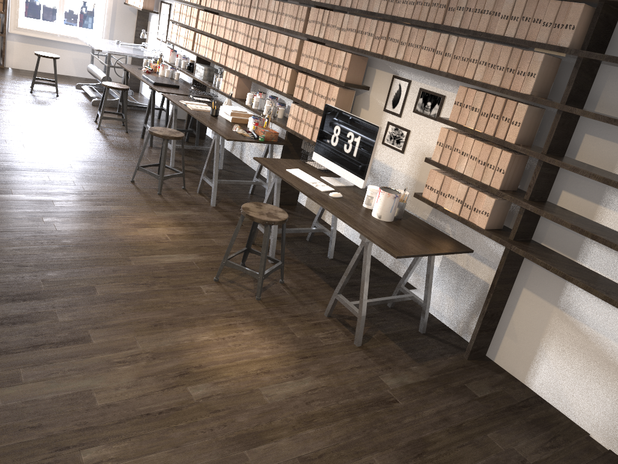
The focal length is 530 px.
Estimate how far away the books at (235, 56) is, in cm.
581.5
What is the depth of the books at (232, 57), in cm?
586.6
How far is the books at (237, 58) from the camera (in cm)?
576.5
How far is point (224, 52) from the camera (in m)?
5.99
